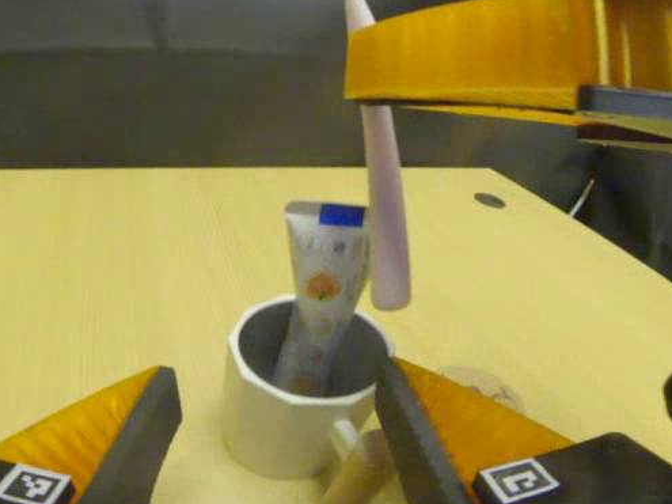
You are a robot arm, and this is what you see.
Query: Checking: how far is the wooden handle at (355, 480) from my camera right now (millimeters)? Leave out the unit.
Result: 182
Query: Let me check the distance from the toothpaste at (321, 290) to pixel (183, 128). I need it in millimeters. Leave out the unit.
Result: 538
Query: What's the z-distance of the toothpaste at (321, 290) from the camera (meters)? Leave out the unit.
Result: 0.212
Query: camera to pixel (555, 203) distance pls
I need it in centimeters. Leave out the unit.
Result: 96.9
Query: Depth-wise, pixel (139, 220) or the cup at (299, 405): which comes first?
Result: cup at (299, 405)
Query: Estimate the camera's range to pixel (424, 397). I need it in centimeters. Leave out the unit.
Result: 12.8
